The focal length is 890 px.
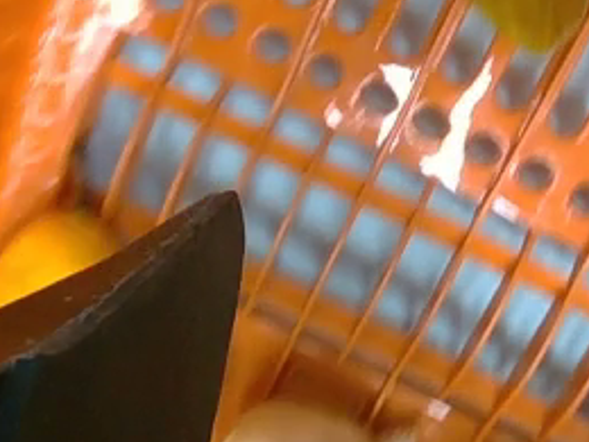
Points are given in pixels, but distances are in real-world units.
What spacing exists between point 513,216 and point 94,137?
121 millimetres

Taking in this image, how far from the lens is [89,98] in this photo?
26.7 centimetres

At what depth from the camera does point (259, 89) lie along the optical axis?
0.25 metres

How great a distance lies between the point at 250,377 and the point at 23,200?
0.09m

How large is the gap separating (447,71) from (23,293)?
131 millimetres

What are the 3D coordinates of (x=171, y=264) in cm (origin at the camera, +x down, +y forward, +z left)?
(0.5, 11.7, 1.5)

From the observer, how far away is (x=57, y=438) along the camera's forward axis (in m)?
0.09

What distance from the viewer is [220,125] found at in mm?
261

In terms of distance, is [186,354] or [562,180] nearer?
[186,354]

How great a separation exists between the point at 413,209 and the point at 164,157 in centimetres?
7.3

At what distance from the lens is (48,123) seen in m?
0.27

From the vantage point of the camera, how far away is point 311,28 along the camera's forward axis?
0.24 metres

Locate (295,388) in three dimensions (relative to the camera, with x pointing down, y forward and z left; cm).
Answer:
(5.0, 28.7, 0.0)

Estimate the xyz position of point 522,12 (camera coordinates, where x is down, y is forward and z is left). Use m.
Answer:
(-0.042, 0.181, -0.046)

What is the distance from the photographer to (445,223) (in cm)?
25.3

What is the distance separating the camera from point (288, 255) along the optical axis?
270 millimetres

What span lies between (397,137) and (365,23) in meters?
0.03

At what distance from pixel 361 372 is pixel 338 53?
96mm

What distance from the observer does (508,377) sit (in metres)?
0.27
